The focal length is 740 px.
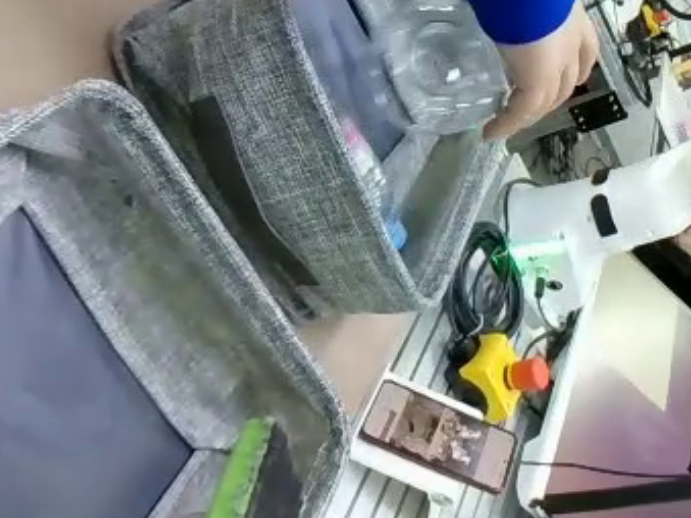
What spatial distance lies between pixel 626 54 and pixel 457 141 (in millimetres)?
1470

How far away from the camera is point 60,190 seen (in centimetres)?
34.2

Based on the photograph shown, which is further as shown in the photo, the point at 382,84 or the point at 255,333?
the point at 382,84

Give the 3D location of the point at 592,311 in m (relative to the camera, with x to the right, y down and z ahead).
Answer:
(0.371, 0.081, 1.074)

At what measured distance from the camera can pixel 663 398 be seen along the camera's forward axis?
107.1 centimetres

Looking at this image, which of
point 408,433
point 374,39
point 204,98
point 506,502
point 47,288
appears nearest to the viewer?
point 47,288

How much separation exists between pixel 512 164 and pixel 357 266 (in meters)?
0.738

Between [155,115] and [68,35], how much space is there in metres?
0.067

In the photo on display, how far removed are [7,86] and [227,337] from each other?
17.1 cm

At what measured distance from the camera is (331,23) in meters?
0.558

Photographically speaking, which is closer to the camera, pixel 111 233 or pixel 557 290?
pixel 111 233

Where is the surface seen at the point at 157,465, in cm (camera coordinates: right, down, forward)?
(-9.8, 10.6, 36.4)

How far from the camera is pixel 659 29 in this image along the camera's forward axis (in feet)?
6.270

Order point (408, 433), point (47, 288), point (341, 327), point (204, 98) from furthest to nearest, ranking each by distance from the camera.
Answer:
1. point (408, 433)
2. point (341, 327)
3. point (204, 98)
4. point (47, 288)

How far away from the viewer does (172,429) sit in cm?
37.6

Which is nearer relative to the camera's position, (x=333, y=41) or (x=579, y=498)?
(x=333, y=41)

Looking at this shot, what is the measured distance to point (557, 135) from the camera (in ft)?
6.632

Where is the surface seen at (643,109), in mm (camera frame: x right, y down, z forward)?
(827, -420, 1921)

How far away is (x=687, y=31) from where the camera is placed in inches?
80.60

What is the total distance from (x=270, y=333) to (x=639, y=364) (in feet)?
2.901

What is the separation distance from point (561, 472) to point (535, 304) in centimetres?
23.0

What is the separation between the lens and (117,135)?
0.317 m

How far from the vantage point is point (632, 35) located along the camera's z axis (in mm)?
1835
